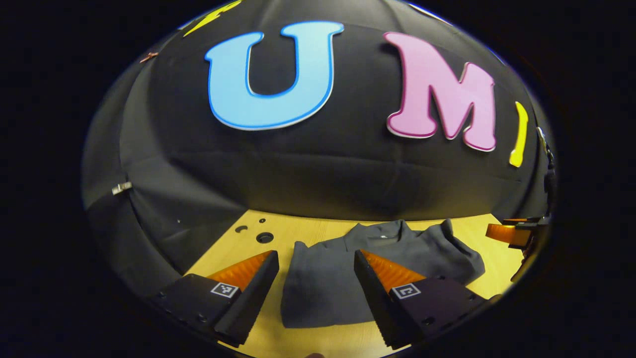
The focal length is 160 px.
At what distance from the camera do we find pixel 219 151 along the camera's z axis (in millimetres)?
372

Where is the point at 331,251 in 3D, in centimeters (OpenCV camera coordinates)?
(3.6, 19.9, 37.0)

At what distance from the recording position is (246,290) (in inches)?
2.77

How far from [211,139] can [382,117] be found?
0.422 m

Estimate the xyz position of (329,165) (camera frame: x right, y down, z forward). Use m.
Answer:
(0.028, -0.043, 0.360)

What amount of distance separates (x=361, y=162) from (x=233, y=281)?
1.092 feet

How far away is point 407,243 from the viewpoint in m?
0.366

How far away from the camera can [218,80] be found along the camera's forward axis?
24.3cm

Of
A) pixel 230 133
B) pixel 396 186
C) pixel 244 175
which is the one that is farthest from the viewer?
pixel 244 175

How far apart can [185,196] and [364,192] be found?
637 millimetres

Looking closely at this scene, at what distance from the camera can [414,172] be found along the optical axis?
1.109 feet

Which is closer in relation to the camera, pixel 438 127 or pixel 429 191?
pixel 438 127

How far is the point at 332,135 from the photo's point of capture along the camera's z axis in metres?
0.310

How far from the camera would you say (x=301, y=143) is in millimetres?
330

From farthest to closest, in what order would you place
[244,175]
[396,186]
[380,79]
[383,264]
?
[244,175] → [396,186] → [380,79] → [383,264]

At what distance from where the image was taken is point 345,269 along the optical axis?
31.6 centimetres

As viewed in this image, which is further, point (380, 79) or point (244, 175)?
point (244, 175)

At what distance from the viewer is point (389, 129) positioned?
0.282m

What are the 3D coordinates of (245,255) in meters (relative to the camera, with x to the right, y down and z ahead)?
(-0.193, 0.222, 0.356)

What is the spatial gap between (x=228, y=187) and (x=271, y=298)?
40.2cm

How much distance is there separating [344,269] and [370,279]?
0.273 metres

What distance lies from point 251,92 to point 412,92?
0.328 meters

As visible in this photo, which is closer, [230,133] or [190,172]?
[230,133]
